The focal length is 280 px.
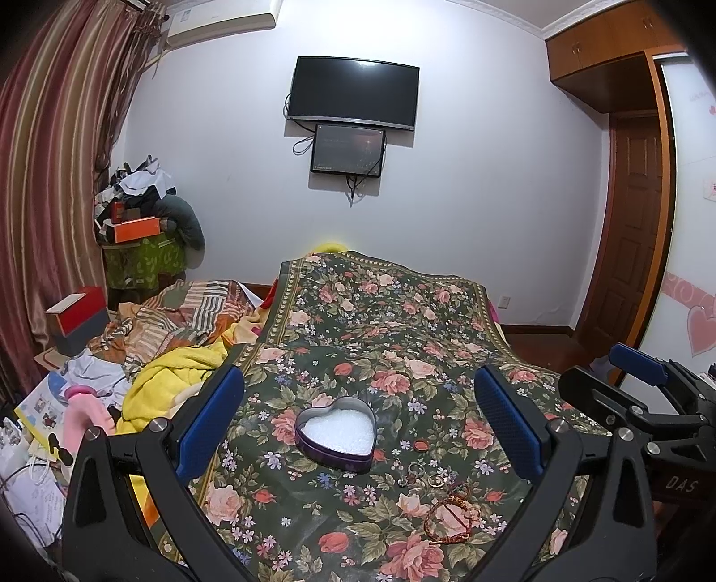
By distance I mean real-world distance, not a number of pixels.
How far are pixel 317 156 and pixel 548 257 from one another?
1777mm

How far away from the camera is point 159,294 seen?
3.133ft

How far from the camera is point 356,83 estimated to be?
1.25 m

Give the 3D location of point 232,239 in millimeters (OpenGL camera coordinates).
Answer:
(-803, 309, -1595)

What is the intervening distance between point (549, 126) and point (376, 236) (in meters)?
1.57

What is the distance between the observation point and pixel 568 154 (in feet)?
4.75

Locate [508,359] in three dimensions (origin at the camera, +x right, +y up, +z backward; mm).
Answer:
(420, -200, -680)

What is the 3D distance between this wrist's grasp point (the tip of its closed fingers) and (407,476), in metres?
0.24

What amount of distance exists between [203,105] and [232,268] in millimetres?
1136

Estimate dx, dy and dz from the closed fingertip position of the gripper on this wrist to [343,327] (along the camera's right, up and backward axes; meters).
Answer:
(-0.041, -0.068, -0.593)

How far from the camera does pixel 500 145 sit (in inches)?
57.06

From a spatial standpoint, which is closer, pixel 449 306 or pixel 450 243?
pixel 449 306

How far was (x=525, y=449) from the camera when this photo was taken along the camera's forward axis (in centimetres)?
6.2

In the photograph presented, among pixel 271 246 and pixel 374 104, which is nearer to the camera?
pixel 374 104

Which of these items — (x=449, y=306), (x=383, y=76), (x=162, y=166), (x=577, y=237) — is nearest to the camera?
(x=449, y=306)

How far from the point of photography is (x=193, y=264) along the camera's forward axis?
1.63 m

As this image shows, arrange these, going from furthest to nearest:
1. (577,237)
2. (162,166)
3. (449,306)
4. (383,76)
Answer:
(577,237) → (162,166) → (383,76) → (449,306)

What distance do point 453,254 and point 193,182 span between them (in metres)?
1.75

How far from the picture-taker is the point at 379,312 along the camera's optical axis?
77.8 cm

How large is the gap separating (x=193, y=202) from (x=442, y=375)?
5.742 feet

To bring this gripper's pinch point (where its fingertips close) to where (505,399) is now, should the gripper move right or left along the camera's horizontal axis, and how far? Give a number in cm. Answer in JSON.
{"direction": "right", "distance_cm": 5.0}

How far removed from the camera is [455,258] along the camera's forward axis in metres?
1.71

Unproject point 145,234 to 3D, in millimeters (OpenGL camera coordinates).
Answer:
(-1145, 288, -1126)

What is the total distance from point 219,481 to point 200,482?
0.03 metres

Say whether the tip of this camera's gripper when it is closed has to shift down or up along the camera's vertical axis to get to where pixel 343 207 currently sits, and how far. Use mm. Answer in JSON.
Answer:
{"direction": "up", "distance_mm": 511}

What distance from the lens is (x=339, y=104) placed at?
4.242 ft

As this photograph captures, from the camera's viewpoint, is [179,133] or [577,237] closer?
[179,133]
